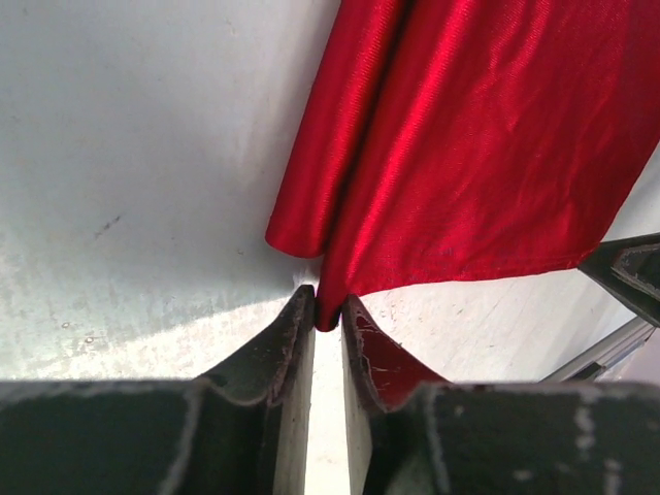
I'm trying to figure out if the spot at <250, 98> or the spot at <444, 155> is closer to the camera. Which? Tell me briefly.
That would be the spot at <250, 98>.
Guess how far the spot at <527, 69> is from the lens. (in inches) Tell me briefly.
Looks like 6.3 inches.
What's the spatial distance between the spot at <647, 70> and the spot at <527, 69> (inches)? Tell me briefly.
I'd say 3.8 inches.
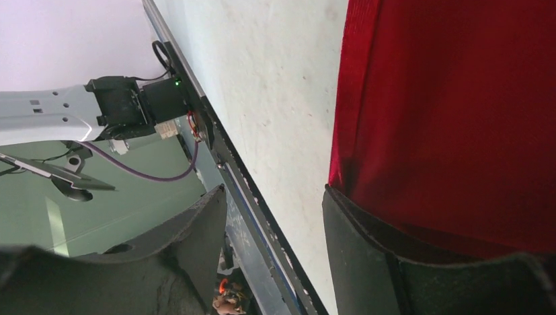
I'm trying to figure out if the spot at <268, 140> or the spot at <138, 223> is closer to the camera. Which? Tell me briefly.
That would be the spot at <268, 140>.
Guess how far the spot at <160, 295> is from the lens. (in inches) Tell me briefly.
Looks like 2.5 inches.
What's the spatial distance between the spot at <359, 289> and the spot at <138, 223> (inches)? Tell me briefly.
I'd say 77.0 inches.
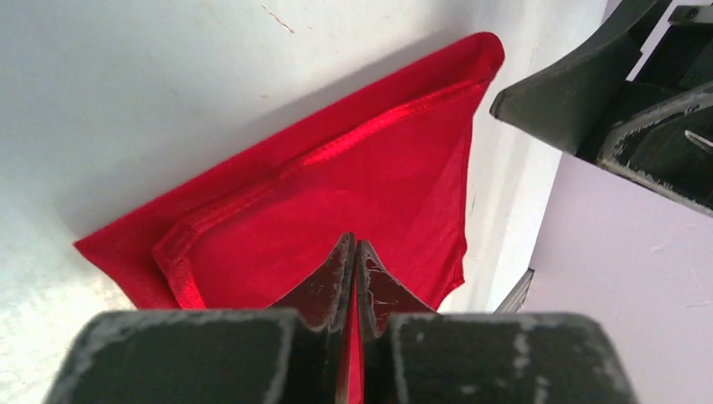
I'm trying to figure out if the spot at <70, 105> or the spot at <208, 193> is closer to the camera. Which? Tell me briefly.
That would be the spot at <70, 105>.
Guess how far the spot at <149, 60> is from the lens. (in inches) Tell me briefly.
Looks like 4.0 inches.
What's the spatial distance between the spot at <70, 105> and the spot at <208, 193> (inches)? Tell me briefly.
I'd say 1.9 inches.
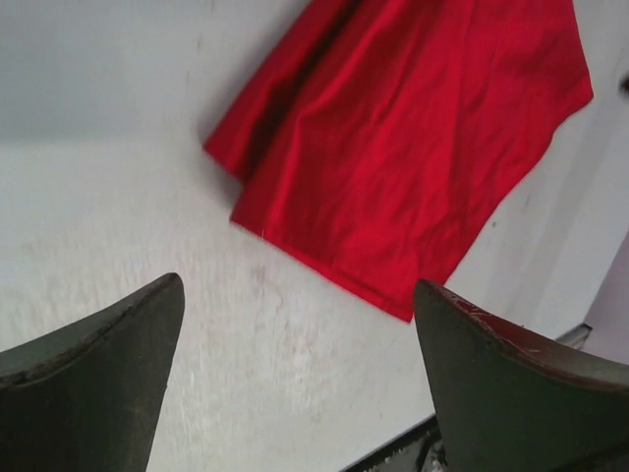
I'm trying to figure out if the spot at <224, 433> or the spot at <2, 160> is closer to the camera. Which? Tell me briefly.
That would be the spot at <2, 160>.
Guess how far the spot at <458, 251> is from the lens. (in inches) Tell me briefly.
Looks like 13.9 inches.
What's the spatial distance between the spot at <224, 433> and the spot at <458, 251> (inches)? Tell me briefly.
I'd say 9.0 inches.
